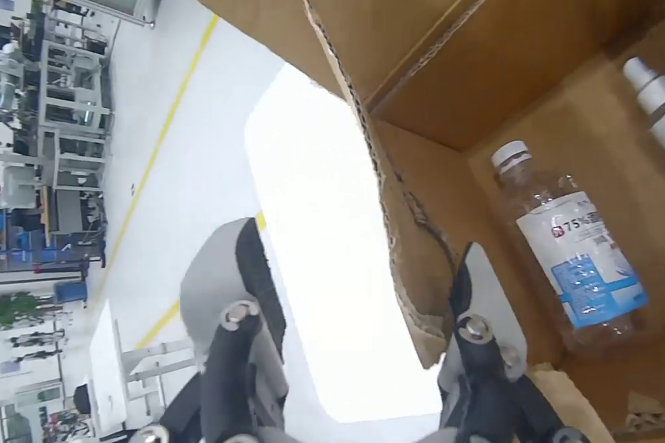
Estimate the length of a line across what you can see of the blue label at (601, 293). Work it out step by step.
Real size ≈ 4.6 cm
Edge pixels: (585, 255), (612, 318)
Size in the image = √((612 - 585)² + (318 - 255)²) = 69 px
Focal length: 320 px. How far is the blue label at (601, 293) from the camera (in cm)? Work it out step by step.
Depth = focal length · real size / size in the image = 320 · 4.6 / 69 = 21.3 cm
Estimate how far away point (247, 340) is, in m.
0.080
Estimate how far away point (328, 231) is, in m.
0.495
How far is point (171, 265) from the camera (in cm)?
268.5
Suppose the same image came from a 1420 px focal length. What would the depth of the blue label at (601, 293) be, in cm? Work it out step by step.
Depth = focal length · real size / size in the image = 1420 · 4.6 / 69 = 94.7 cm
